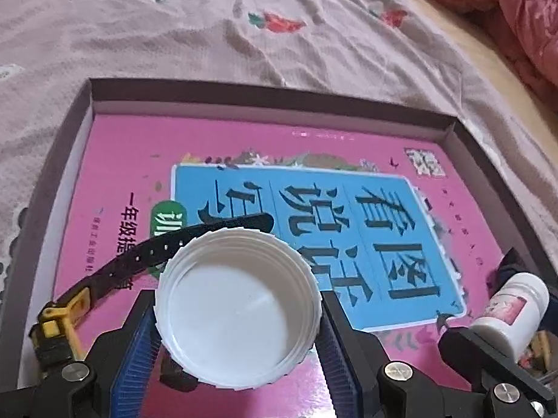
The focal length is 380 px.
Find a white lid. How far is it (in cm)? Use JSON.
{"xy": [238, 300], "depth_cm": 11.6}
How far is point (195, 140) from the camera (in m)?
0.248
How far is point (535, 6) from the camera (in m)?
0.515
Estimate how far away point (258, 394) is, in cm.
14.6
